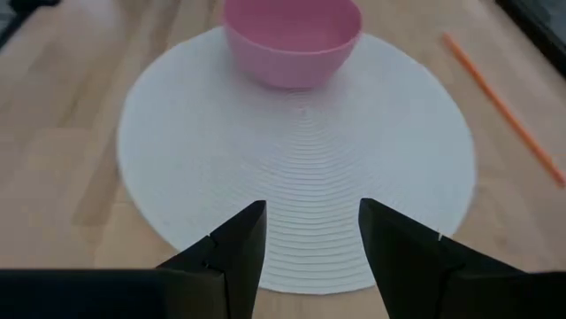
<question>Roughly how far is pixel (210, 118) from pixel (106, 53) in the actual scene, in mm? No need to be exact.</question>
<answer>172 millimeters</answer>
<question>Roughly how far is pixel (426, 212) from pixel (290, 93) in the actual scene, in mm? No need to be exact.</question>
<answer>187 millimeters</answer>
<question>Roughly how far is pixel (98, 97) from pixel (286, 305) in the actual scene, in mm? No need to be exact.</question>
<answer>284 millimeters</answer>
